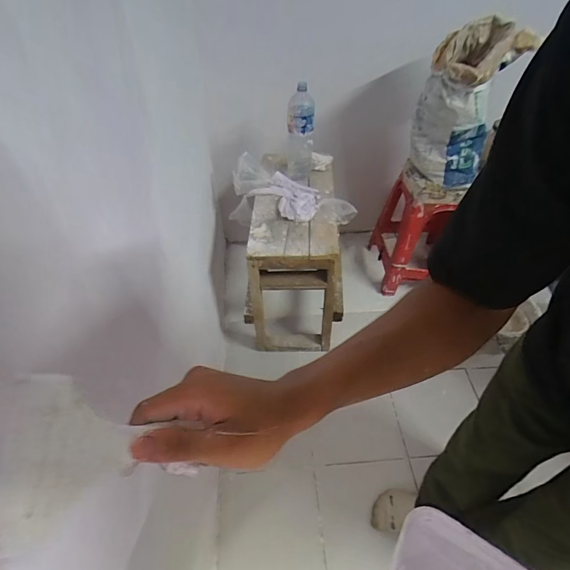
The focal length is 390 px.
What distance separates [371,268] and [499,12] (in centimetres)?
96.9

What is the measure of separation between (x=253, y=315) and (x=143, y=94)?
28.11 inches

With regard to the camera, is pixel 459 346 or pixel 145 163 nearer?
pixel 459 346

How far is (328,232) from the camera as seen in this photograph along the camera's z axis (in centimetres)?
116.3

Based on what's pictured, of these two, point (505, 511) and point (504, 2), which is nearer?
point (505, 511)

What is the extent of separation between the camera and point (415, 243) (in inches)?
58.70

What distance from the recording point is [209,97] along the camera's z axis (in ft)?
3.185

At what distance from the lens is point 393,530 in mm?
1025

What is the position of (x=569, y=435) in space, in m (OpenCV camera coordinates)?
(0.447, 0.236, 0.607)

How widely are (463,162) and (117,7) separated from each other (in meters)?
1.096

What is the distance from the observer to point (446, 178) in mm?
1325

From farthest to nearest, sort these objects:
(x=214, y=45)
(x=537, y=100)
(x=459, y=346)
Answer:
(x=214, y=45) → (x=459, y=346) → (x=537, y=100)

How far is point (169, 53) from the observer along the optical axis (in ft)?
2.436

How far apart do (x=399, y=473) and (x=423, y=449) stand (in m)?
0.106

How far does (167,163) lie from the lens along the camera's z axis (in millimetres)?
1287

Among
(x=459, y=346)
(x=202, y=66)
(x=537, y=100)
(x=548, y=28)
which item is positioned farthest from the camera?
(x=548, y=28)

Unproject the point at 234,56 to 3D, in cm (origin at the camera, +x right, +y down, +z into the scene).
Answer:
(-10.3, -47.3, 79.9)

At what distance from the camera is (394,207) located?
1717mm

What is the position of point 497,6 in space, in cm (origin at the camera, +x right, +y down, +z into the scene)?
(64.1, -83.9, 116.5)

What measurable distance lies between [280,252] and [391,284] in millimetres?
677

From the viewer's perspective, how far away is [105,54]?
0.784 meters

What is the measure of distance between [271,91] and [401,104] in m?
0.624

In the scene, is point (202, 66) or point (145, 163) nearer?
point (202, 66)
